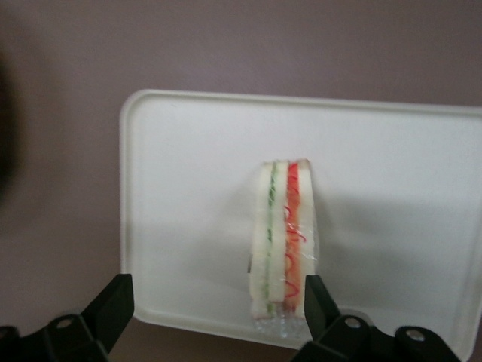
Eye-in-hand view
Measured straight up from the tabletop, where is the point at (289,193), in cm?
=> The point at (289,193) is 6.9 cm above the tabletop.
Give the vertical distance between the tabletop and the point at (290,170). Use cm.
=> Measured up from the tabletop, the point at (290,170) is at 5.5 cm.
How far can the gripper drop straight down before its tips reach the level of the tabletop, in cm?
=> The tool tip's height over the tabletop is 14.9 cm.
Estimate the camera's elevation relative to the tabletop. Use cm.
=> The lens's height over the tabletop is 29.6 cm.
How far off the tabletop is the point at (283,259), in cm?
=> Measured up from the tabletop, the point at (283,259) is at 8.9 cm.
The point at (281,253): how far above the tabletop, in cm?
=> Relative to the tabletop, the height of the point at (281,253) is 8.7 cm.
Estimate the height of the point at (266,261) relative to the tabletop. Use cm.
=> The point at (266,261) is 8.8 cm above the tabletop.
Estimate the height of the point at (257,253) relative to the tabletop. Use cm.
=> The point at (257,253) is 8.5 cm above the tabletop.
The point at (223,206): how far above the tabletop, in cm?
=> Measured up from the tabletop, the point at (223,206) is at 0.0 cm.
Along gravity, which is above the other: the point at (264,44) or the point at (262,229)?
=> The one that's higher is the point at (262,229).
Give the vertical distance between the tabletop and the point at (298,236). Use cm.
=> Relative to the tabletop, the height of the point at (298,236) is 8.3 cm.
